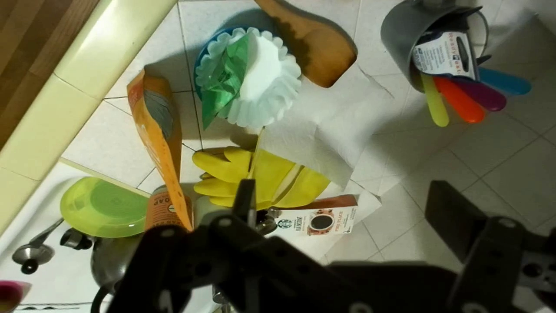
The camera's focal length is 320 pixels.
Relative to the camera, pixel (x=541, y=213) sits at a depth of 0.459 metres.
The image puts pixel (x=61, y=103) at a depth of 0.377 metres.
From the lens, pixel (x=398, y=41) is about 0.371 metres away.
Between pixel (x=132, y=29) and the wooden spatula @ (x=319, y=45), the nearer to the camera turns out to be pixel (x=132, y=29).
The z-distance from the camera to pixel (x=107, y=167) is 0.453 metres.
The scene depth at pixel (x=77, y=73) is 0.362 metres.
